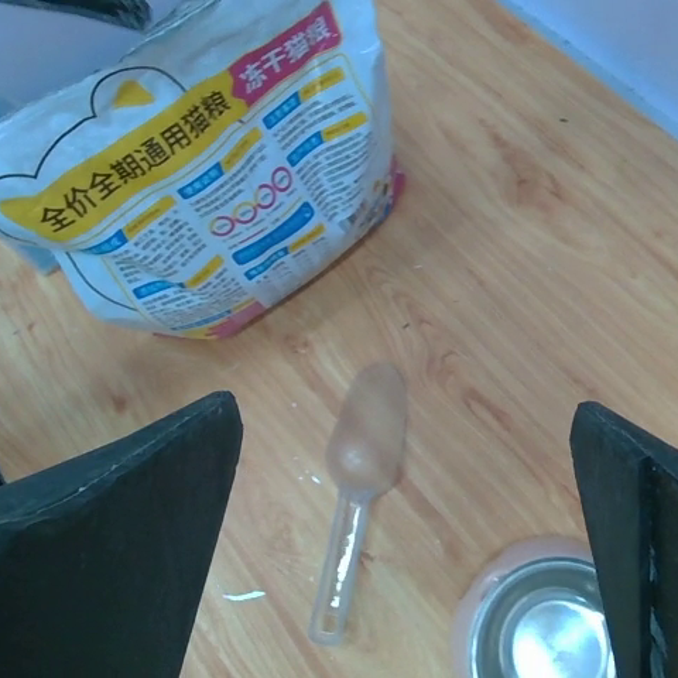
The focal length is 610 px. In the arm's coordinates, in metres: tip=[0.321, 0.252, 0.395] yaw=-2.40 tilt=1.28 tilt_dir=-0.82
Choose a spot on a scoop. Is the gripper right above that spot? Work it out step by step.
Scoop: pixel (365, 452)
Going straight down, the gripper lands at: (437, 536)
Gap right in the picture ≈ -0.062 m
Gap up in the picture ≈ 0.069 m
Picture right, in the arm's axes = (cos(yaw), sin(yaw)) = (cos(-2.40), sin(-2.40)) = (-0.737, -0.675)
Picture up, in the arm's axes = (-sin(yaw), cos(yaw)) = (0.675, -0.737)
Move = gap right · picture right + gap up · picture up = -0.062 · (-0.737, -0.675) + 0.069 · (0.675, -0.737) = (0.092, -0.009) m
Target = tip + move = (0.321, 0.252) + (0.092, -0.009) = (0.413, 0.243) m
Length of the move = √(0.092² + (-0.009)²) = 0.092 m
Lined up (within 0.02 m)? 0.092 ≥ 0.02, so no
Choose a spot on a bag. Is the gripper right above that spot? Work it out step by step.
Bag: pixel (194, 173)
Going straight down, the gripper lands at: (437, 536)
Gap right in the picture ≈ -0.151 m
Gap up in the picture ≈ 0.208 m
Picture right, in the arm's axes = (cos(yaw), sin(yaw)) = (cos(-2.40), sin(-2.40)) = (-0.737, -0.675)
Picture up, in the arm's axes = (-sin(yaw), cos(yaw)) = (0.675, -0.737)
Move = gap right · picture right + gap up · picture up = -0.151 · (-0.737, -0.675) + 0.208 · (0.675, -0.737) = (0.252, -0.051) m
Target = tip + move = (0.321, 0.252) + (0.252, -0.051) = (0.573, 0.201) m
Length of the move = √(0.252² + (-0.051)²) = 0.257 m
Lined up (within 0.02 m)? 0.257 ≥ 0.02, so no
